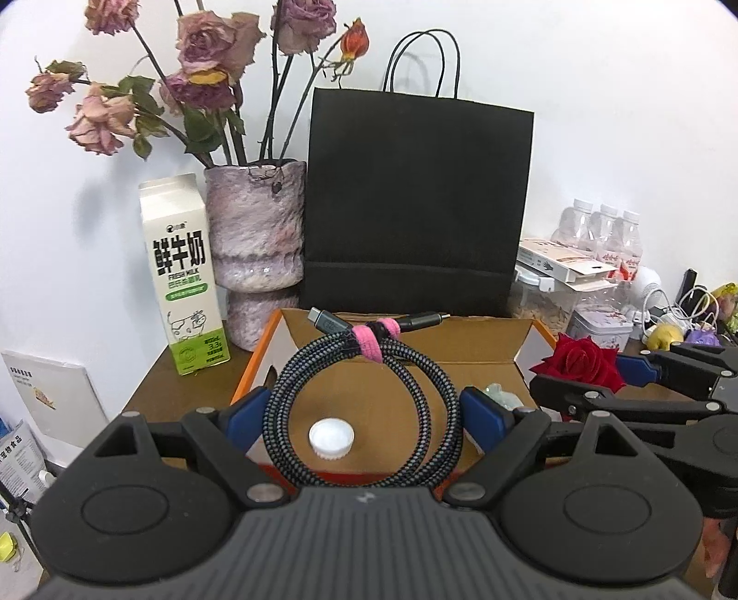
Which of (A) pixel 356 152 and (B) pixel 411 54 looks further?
(B) pixel 411 54

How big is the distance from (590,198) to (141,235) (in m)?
0.752

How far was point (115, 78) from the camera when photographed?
347 millimetres

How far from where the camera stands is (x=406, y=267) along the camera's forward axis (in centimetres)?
39.9

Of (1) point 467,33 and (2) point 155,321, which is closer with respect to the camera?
(1) point 467,33

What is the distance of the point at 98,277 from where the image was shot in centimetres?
49.8

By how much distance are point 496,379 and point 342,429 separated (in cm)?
21.6

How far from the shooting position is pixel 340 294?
408 millimetres

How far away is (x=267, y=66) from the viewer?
1.236 feet

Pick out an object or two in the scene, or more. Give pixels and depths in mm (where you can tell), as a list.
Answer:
- pink strap (373, 344): 161 mm
- open cardboard box (521, 346): 427 mm
- coiled braided cable (364, 406)

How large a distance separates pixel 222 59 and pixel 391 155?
0.669 feet

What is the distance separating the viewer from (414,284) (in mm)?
406

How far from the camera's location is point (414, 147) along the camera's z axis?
0.343m

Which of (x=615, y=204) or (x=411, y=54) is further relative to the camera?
(x=615, y=204)

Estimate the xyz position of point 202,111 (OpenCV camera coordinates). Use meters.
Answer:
(-0.178, -0.212, 0.296)

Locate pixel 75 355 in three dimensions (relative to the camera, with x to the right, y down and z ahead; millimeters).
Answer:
(-667, 107, 570)

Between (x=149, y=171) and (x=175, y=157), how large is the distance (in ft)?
0.178

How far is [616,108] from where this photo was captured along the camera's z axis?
393 mm
